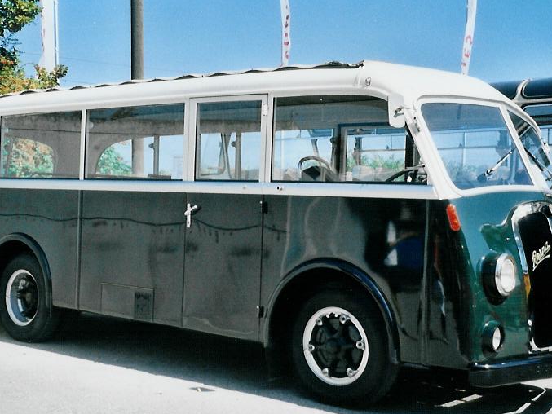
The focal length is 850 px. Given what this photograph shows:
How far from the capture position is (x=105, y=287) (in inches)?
293

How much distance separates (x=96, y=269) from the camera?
24.7 ft

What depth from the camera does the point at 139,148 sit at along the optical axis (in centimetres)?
731

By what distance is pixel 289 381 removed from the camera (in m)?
6.72

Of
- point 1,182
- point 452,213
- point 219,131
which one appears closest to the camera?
point 452,213

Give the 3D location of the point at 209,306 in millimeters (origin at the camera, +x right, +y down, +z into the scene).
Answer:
(-515, 772, 6606)

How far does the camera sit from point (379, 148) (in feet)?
20.2

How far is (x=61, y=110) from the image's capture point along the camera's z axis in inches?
318

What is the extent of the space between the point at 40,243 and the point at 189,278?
2066mm

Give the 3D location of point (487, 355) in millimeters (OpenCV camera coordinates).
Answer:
(1337, 938, 5348)

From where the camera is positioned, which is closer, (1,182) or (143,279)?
(143,279)

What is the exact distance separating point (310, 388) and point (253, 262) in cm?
103

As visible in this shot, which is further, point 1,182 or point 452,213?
point 1,182

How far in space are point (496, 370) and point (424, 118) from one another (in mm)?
1726

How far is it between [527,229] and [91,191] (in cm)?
385

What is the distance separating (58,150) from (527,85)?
485 centimetres

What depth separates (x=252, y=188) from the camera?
6368 mm

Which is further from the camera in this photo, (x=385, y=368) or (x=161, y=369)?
(x=161, y=369)

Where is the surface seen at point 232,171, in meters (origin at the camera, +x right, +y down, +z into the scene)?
(-0.33, -0.27, 6.57)

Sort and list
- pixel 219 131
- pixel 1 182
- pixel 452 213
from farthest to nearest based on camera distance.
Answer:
pixel 1 182 > pixel 219 131 > pixel 452 213

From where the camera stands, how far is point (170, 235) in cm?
694

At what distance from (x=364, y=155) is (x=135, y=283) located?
7.60 ft

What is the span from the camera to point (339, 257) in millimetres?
5850
